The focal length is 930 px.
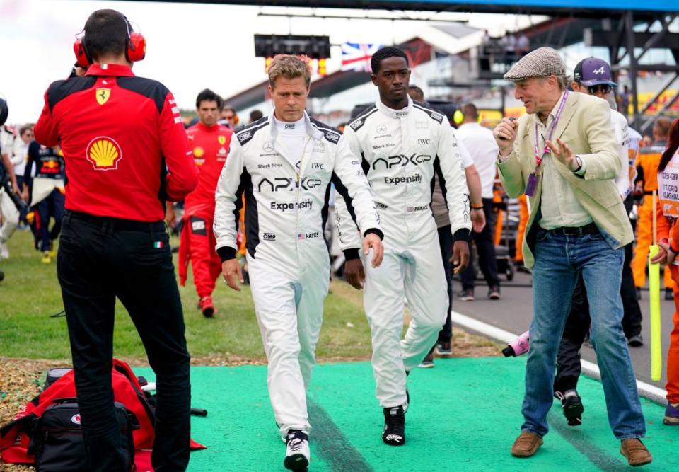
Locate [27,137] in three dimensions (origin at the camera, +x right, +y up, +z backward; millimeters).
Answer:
(-6628, 2087, -19703)

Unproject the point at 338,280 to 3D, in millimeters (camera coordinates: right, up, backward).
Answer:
(-16, -656, -13656)

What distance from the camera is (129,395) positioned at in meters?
4.85

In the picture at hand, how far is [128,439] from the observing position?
4496 mm

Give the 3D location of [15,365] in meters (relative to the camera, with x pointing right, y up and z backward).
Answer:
(-2.38, -0.95, -6.82)

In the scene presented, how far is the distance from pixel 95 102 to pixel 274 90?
140 centimetres

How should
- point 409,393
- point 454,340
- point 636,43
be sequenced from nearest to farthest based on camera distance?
point 409,393
point 454,340
point 636,43

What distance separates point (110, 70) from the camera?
400 centimetres

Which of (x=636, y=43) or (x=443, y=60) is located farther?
(x=443, y=60)

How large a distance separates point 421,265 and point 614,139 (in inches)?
55.8

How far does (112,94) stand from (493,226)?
965 centimetres

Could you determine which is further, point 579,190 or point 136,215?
point 579,190

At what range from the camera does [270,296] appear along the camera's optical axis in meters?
4.98

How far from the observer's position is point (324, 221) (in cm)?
520

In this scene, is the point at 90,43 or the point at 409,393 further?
the point at 409,393

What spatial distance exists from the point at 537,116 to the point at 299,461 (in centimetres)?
227

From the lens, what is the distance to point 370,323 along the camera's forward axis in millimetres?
5566

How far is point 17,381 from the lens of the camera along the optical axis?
20.5ft

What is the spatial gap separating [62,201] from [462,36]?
804 inches

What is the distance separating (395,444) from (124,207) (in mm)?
2230

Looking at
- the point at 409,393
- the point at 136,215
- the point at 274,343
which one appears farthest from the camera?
the point at 409,393

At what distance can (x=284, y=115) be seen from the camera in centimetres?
511

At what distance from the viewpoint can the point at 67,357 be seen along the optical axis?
7410 millimetres
